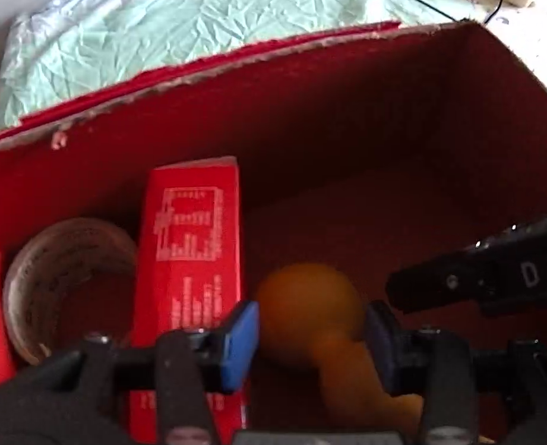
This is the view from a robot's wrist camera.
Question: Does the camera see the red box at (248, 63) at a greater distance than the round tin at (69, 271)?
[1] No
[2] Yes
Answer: [1]

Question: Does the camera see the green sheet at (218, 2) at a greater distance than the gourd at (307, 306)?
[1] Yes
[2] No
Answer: [1]

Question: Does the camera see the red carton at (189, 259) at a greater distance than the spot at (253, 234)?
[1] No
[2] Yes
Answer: [1]

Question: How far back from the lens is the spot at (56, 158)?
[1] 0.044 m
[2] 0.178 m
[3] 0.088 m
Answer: [2]

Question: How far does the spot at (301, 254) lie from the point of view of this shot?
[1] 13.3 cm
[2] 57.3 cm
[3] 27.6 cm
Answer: [3]

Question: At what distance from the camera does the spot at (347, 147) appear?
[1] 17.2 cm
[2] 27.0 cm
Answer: [2]

